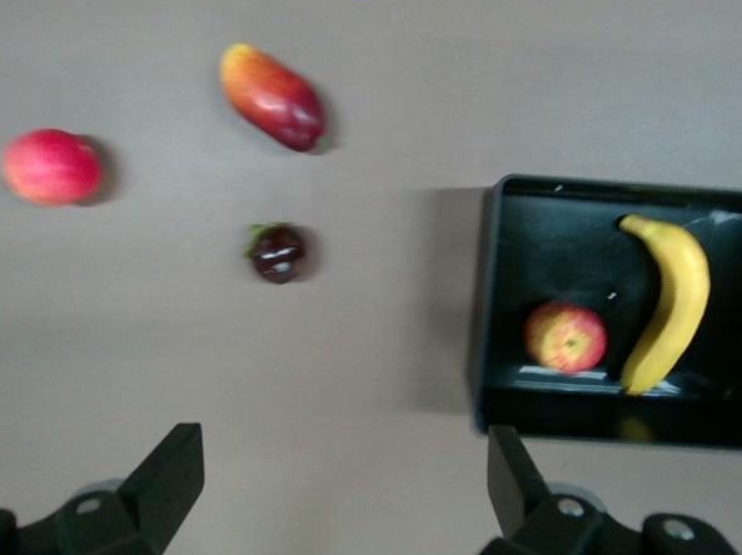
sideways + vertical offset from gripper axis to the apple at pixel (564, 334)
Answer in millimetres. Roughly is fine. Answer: 193 to the right, 29 down
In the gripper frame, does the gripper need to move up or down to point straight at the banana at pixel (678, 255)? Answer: up
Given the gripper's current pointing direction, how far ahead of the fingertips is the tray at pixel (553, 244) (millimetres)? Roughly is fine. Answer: 363
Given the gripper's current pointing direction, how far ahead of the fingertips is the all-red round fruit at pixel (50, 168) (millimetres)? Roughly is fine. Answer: 302
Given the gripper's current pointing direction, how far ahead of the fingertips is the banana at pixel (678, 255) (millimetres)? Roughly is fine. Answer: 321
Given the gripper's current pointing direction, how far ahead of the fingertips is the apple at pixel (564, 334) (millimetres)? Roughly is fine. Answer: 304
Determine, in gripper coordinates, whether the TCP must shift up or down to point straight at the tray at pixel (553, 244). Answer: up
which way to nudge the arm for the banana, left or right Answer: right
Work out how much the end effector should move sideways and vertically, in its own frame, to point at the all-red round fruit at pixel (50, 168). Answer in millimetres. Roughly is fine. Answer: 297 to the left, 131 up
